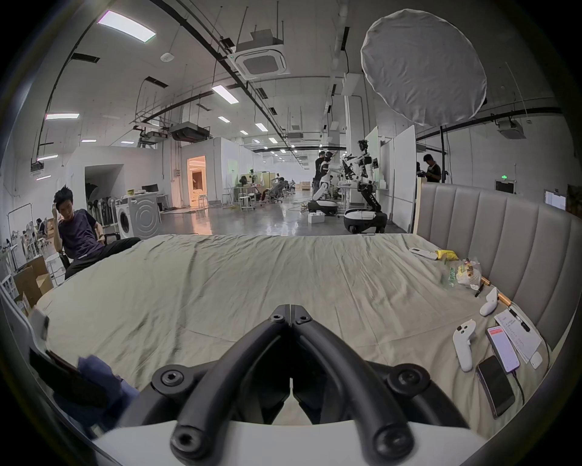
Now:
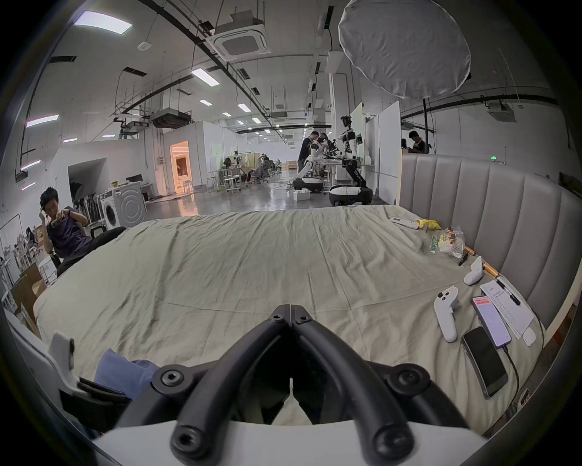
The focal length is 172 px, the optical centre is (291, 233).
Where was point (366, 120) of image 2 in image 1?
[382, 143]
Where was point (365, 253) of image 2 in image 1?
[388, 287]
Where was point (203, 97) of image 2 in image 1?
[222, 114]
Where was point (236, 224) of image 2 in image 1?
[257, 248]
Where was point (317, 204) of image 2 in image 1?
[332, 228]
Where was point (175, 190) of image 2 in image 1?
[189, 203]
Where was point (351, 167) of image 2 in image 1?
[366, 192]
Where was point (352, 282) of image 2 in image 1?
[378, 317]
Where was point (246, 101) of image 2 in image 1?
[264, 120]
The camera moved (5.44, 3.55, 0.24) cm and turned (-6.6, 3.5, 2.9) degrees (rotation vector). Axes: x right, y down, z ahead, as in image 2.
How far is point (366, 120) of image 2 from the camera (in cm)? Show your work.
Match in image 1: (382, 143)
Lens distortion: too large to triangulate
Estimated depth ≈ 333.0 cm
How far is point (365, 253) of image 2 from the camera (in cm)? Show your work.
Match in image 1: (388, 287)
Lens distortion: too large to triangulate
Estimated depth ≈ 51.1 cm
